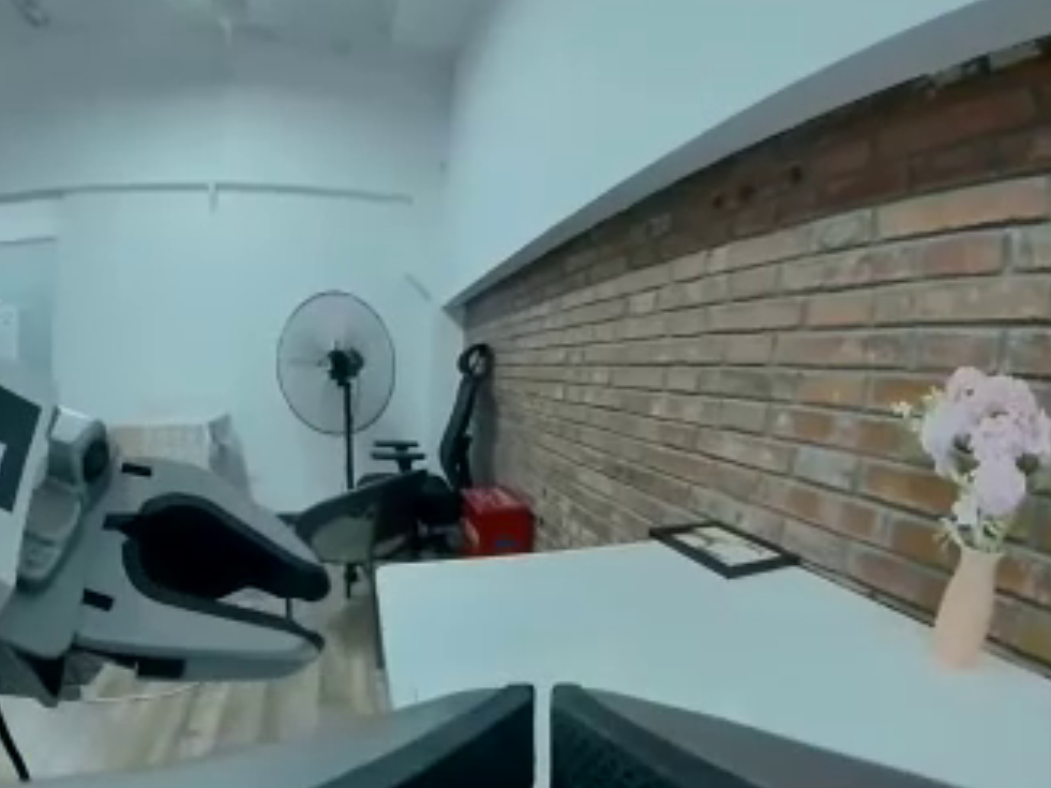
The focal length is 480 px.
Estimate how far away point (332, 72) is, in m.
2.544
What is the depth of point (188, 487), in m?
0.202
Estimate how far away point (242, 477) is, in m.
2.748
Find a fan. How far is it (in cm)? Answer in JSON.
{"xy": [335, 358], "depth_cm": 262.6}
